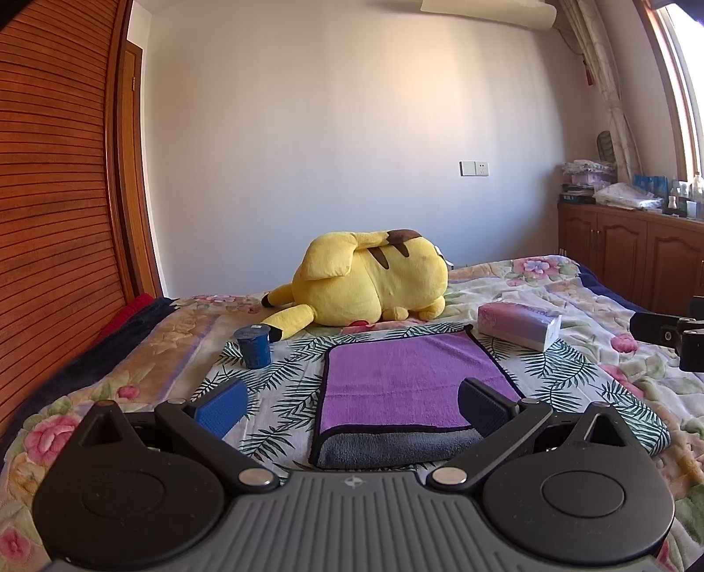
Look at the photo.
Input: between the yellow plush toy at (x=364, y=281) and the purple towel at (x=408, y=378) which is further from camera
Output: The yellow plush toy
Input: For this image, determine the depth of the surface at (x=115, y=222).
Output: Around 717 mm
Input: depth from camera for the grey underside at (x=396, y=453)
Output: Around 317 mm
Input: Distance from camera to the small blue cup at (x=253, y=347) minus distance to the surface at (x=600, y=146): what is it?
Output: Around -929 mm
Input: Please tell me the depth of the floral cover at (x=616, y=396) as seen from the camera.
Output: Around 349 mm
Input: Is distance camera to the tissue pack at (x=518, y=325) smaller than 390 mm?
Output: No
